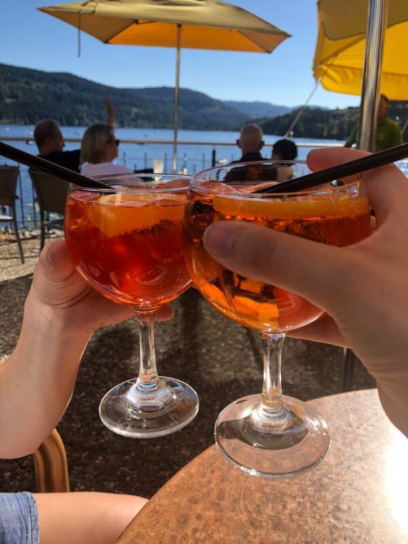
[INFO] further back: the wine glass @ (x=266, y=305) or the glass base @ (x=270, y=440): glass base
[INFO] more distant of the orange slice @ (x=290, y=207) / the surface at (x=404, y=446): surface at (x=404, y=446)
[INFO] the surface at (x=47, y=321) z distance from camera (centimeters): 52.6
[INFO] the surface at (x=109, y=221) or the surface at (x=36, y=296) in front: surface at (x=109, y=221)
[INFO] line length the glass base @ (x=270, y=440) to the wine glass @ (x=266, y=305) (centimeters): 10.7
